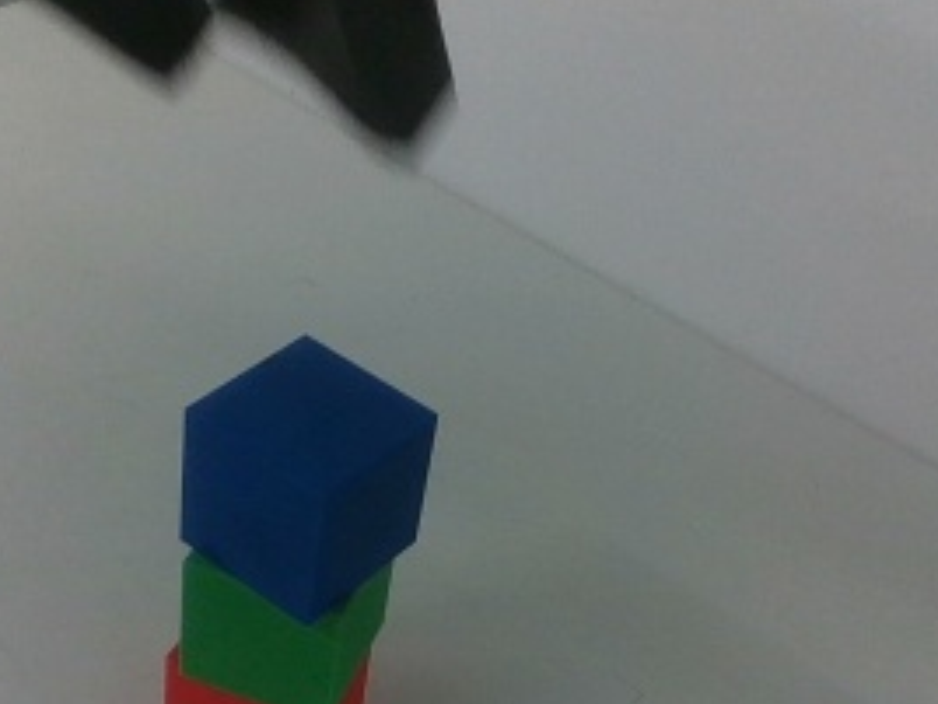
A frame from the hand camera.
Check whether the blue cube located at 306,436 measures more than 30 mm from side to side.
Answer:
yes
Depth of the blue cube located at 306,436 from the viewer in mm? Tell me briefly.
Answer:
I'd estimate 429 mm.
How far from the camera would you say the green cube located at 257,653 is in mm? Tell me briefly.
Answer:
About 477 mm from the camera.
